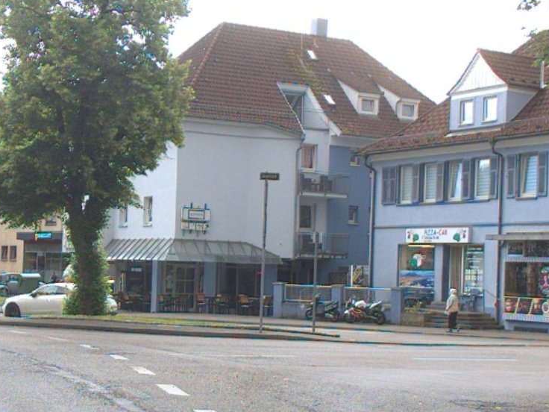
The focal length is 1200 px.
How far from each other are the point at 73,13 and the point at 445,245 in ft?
74.3

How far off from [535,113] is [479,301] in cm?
748

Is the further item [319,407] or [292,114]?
[292,114]

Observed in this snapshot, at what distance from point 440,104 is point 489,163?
21.7ft

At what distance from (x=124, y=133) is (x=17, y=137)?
5112 mm

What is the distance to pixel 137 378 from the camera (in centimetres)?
1737

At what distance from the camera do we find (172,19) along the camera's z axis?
35361 mm

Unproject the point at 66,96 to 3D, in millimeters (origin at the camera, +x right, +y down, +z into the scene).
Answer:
(-5706, -2873, 32908)

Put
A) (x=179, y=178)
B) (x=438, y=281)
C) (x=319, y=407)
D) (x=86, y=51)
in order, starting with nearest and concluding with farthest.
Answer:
(x=319, y=407)
(x=86, y=51)
(x=438, y=281)
(x=179, y=178)

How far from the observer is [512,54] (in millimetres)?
55153

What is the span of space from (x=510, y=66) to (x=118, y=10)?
68.5 ft

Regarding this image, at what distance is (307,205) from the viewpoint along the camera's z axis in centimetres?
6109

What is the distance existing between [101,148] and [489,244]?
18.6 metres

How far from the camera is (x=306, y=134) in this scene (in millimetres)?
60764

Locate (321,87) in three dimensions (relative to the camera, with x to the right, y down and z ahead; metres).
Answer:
(2.42, -5.85, 63.59)

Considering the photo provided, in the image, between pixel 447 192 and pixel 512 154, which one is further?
pixel 447 192

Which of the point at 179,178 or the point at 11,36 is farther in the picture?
the point at 179,178

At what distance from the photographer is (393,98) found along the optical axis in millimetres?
65056

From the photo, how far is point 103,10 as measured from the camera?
117 ft

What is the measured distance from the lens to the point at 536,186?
47.5 meters

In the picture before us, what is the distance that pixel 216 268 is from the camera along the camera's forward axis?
5745 centimetres

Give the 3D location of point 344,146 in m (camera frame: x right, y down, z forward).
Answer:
(3.53, -2.85, 61.85)

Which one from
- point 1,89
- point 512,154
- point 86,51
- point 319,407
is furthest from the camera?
point 512,154
